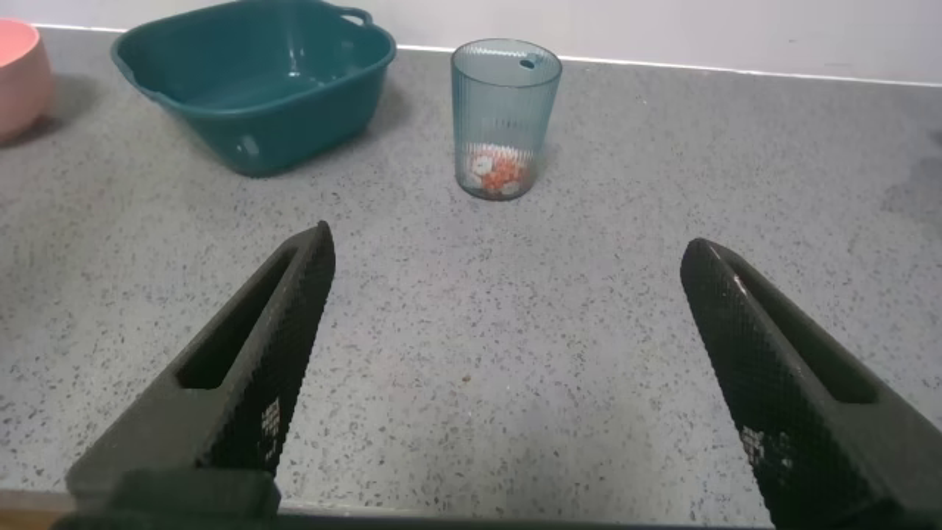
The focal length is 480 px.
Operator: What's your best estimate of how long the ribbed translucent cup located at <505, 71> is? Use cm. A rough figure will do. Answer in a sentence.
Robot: End to end, the ribbed translucent cup located at <505, 71> spans about 13 centimetres.
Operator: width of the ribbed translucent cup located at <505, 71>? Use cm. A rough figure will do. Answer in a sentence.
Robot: Edge to edge, the ribbed translucent cup located at <505, 71> spans 7 centimetres.
